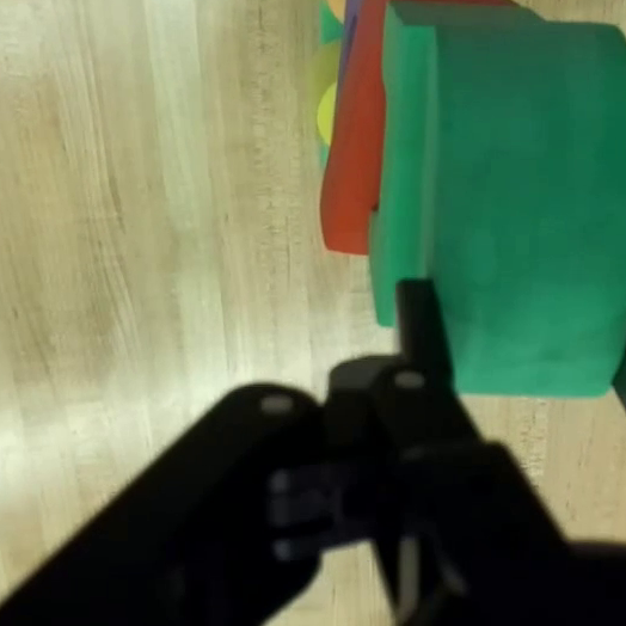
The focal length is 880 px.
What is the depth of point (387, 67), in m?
0.211
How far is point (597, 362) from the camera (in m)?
0.164
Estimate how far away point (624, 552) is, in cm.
9.5
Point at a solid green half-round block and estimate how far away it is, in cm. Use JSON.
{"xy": [527, 153], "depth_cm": 15.8}
